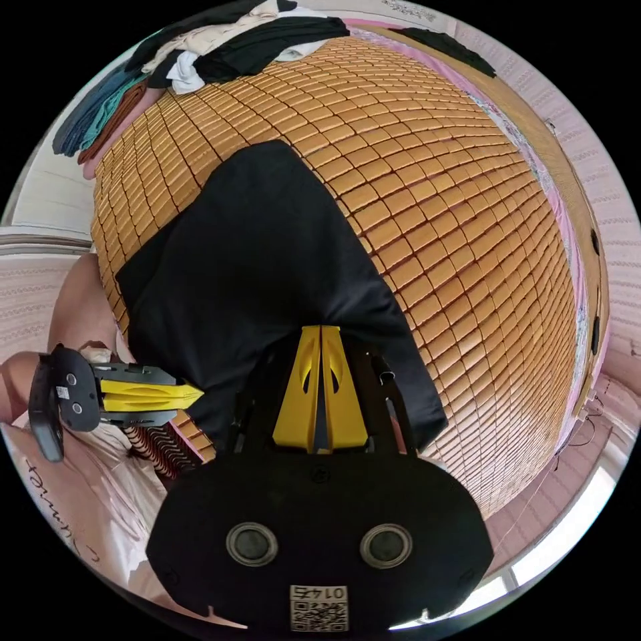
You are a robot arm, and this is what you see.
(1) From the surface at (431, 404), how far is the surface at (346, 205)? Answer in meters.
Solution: 0.233 meters.
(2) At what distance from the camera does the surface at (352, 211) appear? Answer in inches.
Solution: 6.1 inches.
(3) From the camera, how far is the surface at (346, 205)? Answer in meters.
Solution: 0.153 meters.
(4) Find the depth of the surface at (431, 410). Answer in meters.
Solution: 0.190 meters.
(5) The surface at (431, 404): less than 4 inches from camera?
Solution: No.
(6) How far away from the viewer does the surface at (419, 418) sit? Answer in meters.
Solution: 0.191 meters.
